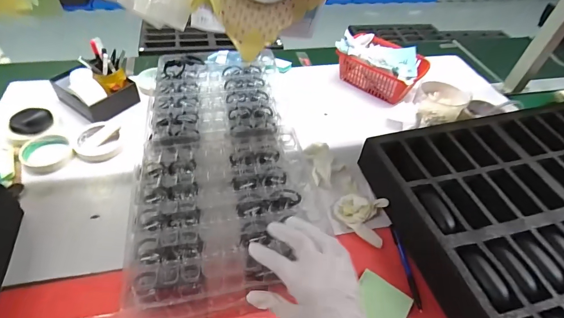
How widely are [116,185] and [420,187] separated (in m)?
0.556

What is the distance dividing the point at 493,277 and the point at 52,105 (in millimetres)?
874

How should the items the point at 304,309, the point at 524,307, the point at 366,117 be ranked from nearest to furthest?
the point at 304,309
the point at 524,307
the point at 366,117

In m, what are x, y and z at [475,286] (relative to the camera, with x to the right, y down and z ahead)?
(0.251, 0.166, 0.419)

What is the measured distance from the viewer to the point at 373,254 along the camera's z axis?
1.717 ft

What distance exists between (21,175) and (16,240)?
146 millimetres

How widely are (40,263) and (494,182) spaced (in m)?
0.764

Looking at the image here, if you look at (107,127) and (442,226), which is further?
(107,127)

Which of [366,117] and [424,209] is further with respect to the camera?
[366,117]

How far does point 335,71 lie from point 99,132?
0.629m

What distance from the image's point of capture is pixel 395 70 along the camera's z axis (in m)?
0.787

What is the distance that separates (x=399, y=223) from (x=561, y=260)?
21.9cm

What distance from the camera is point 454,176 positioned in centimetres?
54.5

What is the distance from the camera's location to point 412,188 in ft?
1.729

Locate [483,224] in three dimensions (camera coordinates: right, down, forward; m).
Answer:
(0.307, 0.100, 0.492)

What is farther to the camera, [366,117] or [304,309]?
[366,117]

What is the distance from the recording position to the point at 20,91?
707mm

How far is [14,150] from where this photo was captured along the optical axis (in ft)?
1.953

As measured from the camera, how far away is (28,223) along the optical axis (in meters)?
0.510

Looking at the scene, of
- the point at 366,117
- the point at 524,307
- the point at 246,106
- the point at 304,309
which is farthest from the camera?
the point at 366,117

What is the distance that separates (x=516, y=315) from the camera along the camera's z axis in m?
0.399

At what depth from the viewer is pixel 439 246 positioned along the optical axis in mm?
457

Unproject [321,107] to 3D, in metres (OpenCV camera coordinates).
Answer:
(0.099, -0.128, 0.791)
